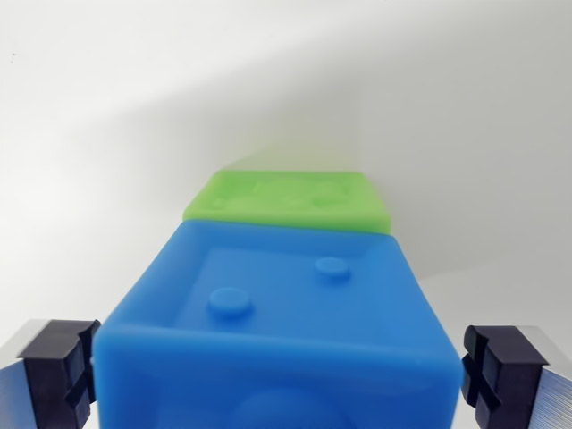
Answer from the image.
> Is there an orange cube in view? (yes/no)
no
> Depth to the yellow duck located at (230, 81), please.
no yellow duck in view
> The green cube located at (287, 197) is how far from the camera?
approximately 131 mm
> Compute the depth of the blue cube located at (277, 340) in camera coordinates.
approximately 70 mm
